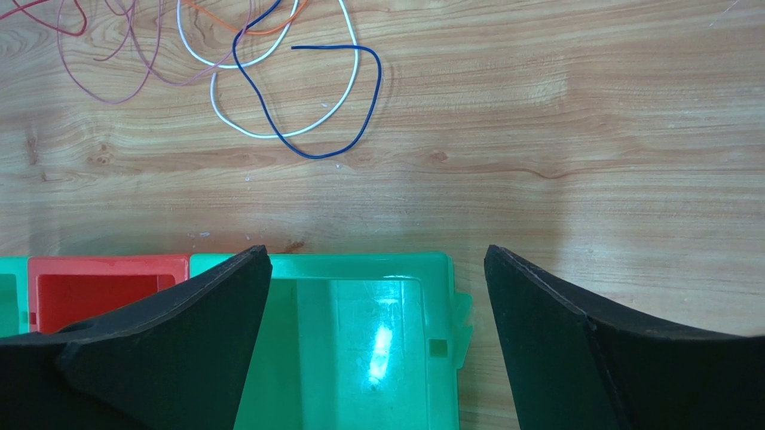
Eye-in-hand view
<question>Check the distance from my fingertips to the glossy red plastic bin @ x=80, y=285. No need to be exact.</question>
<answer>22 cm.</answer>
